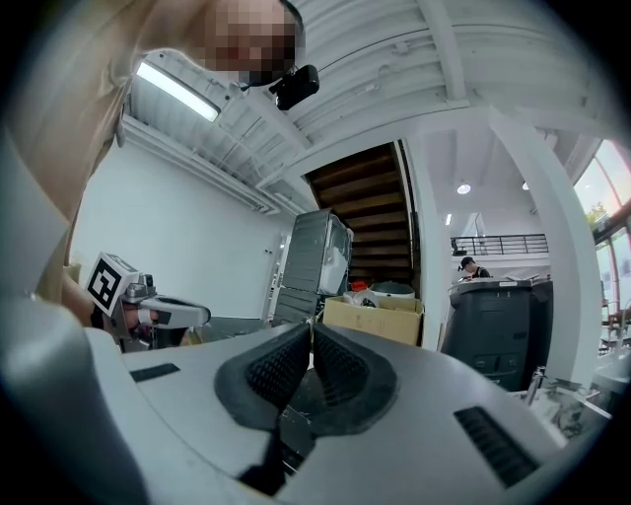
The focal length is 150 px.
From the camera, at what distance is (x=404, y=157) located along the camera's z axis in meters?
1.65

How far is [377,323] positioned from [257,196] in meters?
2.74

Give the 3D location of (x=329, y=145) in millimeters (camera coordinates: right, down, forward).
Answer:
(179, -1147, 1450)

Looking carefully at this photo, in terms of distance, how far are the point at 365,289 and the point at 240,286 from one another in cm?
260.7

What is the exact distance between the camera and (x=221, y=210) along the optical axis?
2551 mm

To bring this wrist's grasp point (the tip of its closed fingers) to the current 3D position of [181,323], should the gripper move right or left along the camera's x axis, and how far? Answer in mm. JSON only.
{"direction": "left", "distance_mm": 179}

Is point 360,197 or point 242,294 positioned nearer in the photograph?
point 360,197

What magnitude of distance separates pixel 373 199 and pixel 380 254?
93.7cm

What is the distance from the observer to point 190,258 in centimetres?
211.3

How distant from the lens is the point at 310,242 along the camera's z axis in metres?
1.50

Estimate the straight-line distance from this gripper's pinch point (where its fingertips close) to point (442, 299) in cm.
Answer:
96.4

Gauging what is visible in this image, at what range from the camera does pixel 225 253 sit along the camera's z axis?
2.60m

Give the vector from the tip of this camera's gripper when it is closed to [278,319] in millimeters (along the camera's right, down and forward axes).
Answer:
(-355, 670, 1334)

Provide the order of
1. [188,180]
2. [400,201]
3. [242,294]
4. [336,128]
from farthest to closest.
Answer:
[242,294], [188,180], [400,201], [336,128]

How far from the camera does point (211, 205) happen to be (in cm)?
240.1

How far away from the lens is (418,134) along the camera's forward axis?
40.60 inches

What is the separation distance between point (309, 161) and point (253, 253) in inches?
86.19

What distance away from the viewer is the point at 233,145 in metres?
1.86

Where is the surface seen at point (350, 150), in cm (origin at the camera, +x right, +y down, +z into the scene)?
(41.0, -109.8, 145.6)

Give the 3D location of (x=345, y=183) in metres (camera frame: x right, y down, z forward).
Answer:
(0.462, -0.943, 2.027)

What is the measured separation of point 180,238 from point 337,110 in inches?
113.28

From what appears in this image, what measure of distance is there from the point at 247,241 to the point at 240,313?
4.939ft

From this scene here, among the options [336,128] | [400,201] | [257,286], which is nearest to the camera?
[336,128]

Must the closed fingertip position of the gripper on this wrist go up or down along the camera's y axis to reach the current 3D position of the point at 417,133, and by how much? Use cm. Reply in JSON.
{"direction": "up", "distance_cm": 114.7}

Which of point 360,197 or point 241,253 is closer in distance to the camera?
point 360,197

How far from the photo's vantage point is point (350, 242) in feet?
5.83
